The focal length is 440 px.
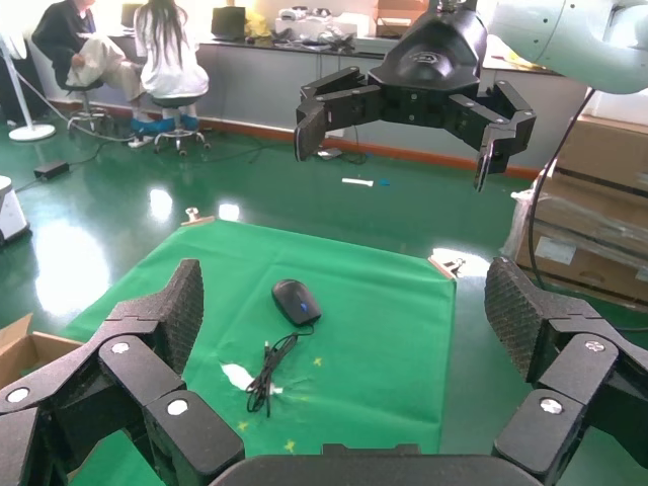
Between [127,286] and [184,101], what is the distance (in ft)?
10.361

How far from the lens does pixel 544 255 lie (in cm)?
202.1

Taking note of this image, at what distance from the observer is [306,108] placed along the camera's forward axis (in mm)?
326

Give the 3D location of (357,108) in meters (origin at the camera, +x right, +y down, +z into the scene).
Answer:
(0.026, -0.106, 0.348)

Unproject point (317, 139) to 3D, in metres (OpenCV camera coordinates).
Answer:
(-0.005, -0.079, 0.335)

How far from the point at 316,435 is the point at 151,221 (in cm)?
241.3

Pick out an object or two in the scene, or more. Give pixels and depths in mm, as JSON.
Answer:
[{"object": "mouse", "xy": [296, 300], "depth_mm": 746}]

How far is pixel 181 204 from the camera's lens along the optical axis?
9.471 ft

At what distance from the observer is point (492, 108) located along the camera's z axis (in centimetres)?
33.0

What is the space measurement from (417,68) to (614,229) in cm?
186.0

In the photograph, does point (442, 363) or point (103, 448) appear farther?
point (442, 363)

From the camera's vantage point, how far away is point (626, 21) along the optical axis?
49.8 centimetres

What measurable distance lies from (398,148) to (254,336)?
3.011m

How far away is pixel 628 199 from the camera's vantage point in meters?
1.758

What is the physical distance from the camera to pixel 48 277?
2.192m

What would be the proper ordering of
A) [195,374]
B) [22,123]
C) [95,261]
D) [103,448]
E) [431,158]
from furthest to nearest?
1. [22,123]
2. [431,158]
3. [95,261]
4. [195,374]
5. [103,448]

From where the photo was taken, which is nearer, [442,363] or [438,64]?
[438,64]

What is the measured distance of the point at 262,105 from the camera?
379.2cm
